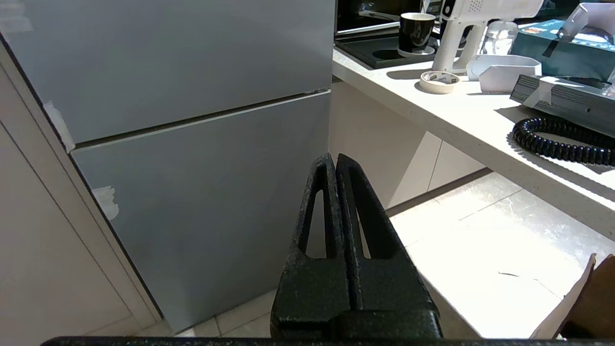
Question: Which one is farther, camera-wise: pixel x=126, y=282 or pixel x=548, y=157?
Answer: Pixel x=126, y=282.

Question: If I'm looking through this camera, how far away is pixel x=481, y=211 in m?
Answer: 1.463 m.

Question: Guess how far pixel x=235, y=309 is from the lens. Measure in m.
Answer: 1.084 m.

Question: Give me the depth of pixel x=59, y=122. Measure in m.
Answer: 0.540 m.

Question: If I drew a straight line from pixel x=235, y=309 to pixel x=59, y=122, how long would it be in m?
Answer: 0.805 m.

